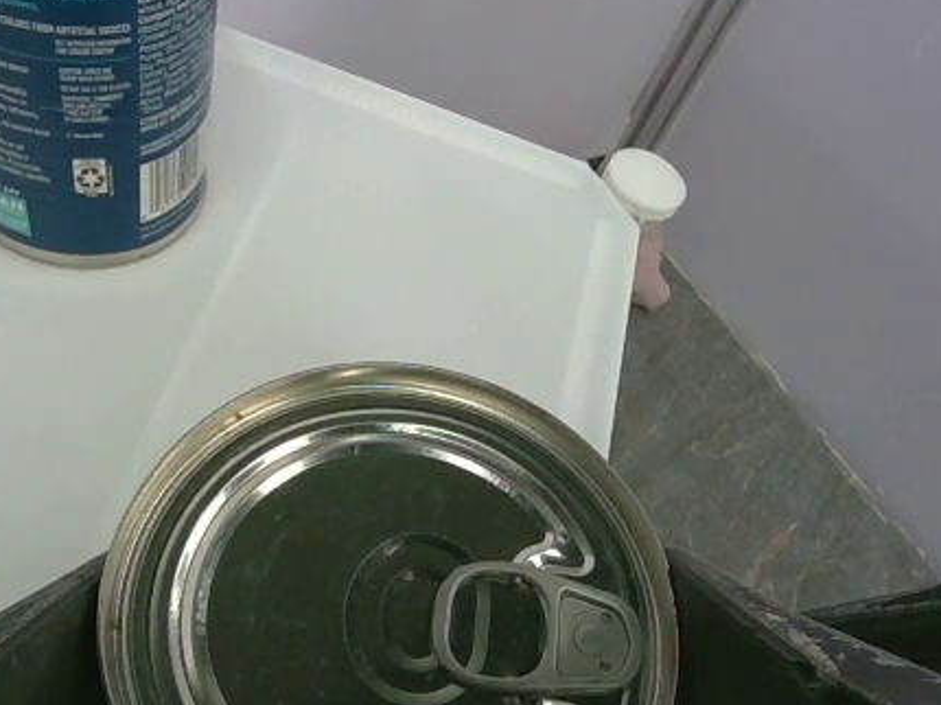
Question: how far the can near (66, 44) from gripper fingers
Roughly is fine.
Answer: The can near (66, 44) is 16 cm away.

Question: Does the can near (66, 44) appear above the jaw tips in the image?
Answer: Yes.

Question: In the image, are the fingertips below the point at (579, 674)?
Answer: No.

